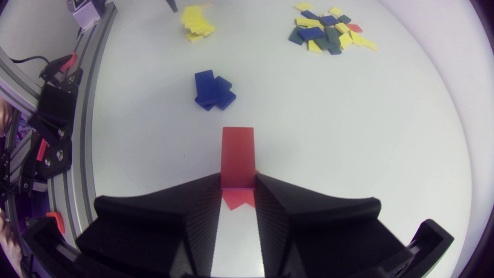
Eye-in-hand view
[INFO] the red brick width across: 0.9 inches
